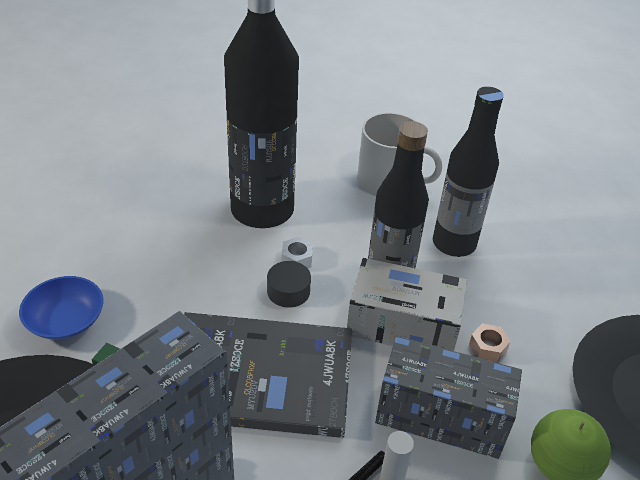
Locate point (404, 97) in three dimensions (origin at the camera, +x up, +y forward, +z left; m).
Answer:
(0.240, 1.249, -0.142)

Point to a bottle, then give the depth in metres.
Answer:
[401, 202], 0.818 metres

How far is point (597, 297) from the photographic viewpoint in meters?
0.94

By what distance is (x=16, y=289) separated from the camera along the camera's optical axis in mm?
898

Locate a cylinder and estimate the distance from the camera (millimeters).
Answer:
(288, 284), 890 millimeters

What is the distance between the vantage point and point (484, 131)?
0.86m

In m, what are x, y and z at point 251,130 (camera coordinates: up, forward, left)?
(0.131, 0.889, 0.082)

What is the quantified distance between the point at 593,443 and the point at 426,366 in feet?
0.56

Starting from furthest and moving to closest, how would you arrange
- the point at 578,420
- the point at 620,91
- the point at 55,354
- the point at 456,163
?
the point at 620,91
the point at 456,163
the point at 55,354
the point at 578,420

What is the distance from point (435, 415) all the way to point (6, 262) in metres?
0.56

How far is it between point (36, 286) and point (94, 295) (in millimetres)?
67

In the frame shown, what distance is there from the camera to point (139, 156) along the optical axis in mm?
1097

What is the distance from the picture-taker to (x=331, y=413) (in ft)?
2.54

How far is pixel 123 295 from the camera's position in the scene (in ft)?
2.95

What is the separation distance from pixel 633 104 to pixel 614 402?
0.65m

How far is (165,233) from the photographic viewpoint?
98.1 cm

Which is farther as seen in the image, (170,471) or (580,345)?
(580,345)

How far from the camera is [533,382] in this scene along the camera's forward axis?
2.741 ft

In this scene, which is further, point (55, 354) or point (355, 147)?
point (355, 147)
